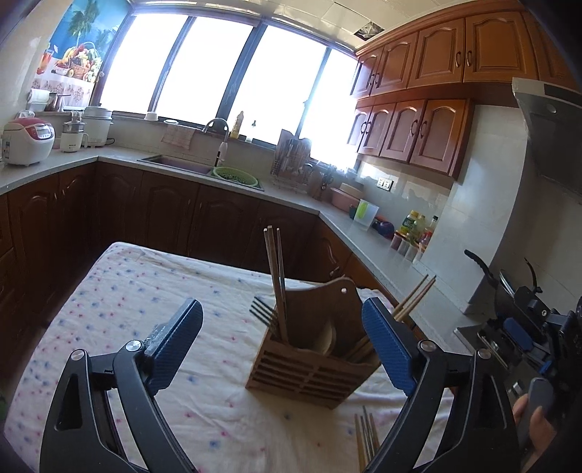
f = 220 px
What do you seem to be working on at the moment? Handling or sorting kitchen utensils
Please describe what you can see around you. You could call this a kitchen, with dark wooden cabinets, a long pale counter and big bright windows above it. In front of me is a surface with a patterned white cloth, holding a brown wooden box of utensils and a few thin sticks. My black gripper fingers reach in from the bottom, and bottles and other kitchen items sit along the counter.
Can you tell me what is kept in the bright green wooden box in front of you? The wooden box is brown, not green, and it holds what look like utensils.
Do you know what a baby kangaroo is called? A baby kangaroo is called a joey.
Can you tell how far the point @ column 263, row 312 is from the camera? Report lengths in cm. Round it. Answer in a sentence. That's 21 cm.
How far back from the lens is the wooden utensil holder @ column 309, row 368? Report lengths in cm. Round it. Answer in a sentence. It's about 23 cm away.
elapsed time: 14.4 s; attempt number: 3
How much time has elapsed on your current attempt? 14.4 seconds have elapsed.
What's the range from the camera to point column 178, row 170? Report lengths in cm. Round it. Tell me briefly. Close to 112 cm.
